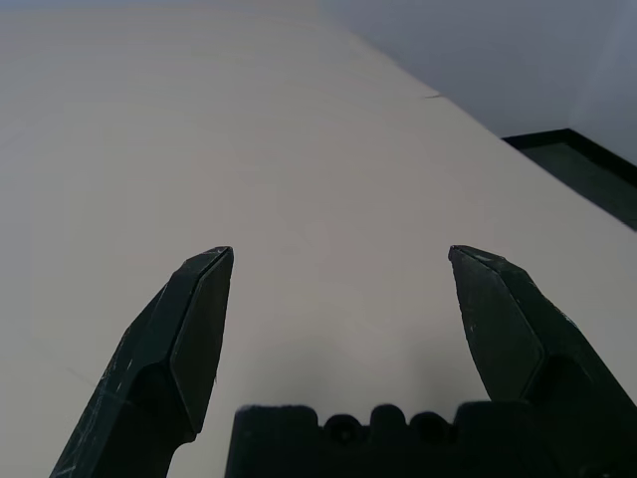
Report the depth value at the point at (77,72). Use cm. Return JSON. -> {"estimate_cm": 55.3}
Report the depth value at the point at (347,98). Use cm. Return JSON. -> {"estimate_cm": 47.9}
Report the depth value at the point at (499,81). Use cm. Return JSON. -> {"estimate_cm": 114.9}
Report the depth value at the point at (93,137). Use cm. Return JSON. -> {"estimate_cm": 39.5}
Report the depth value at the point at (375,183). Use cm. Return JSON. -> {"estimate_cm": 32.9}
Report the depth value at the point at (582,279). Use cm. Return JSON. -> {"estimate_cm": 24.7}
